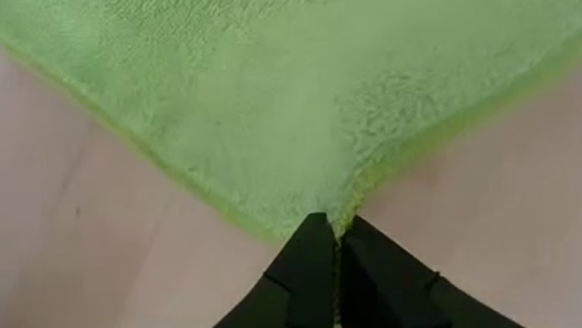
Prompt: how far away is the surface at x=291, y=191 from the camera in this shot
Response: 20.2 centimetres

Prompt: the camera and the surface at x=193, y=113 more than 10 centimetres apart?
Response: Yes

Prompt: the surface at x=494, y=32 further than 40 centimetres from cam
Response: No

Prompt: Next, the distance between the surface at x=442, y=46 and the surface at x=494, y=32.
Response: 2.0 centimetres

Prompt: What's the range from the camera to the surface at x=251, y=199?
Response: 20.6 centimetres

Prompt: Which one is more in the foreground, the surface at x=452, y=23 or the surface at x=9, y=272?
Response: The surface at x=452, y=23

